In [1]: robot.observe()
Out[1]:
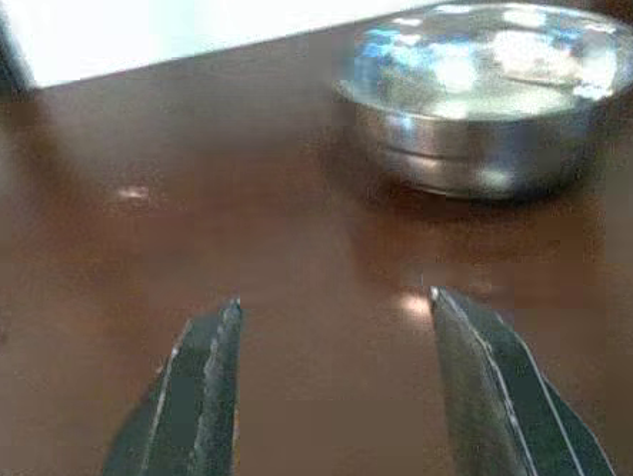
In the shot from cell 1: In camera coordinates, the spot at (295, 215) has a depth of 12.7 inches.
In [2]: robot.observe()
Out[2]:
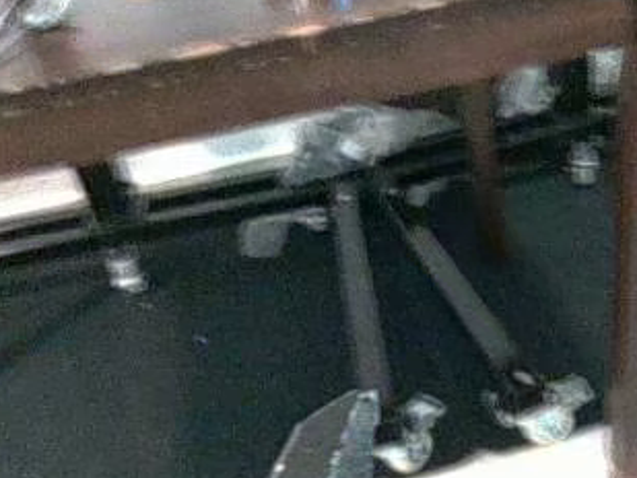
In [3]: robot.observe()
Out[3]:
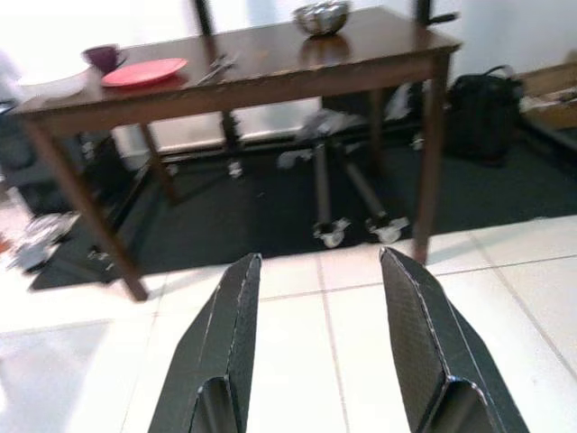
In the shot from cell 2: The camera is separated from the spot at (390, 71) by 24.1 inches.
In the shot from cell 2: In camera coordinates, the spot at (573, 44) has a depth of 24.4 inches.
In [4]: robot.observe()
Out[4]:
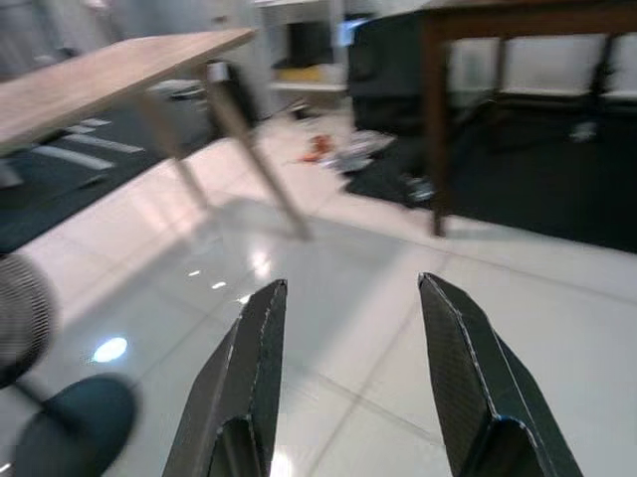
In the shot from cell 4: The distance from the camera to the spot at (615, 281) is 37.8 inches.
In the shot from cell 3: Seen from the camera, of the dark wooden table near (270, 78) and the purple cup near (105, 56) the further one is the purple cup.
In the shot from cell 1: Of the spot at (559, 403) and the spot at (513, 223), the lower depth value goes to the spot at (559, 403).
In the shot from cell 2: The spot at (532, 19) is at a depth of 23.8 inches.
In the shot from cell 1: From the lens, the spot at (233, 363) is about 3.7 inches away.
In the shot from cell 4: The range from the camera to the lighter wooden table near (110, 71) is 35.1 inches.
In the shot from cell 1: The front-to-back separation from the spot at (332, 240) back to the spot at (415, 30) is 2.3 inches.
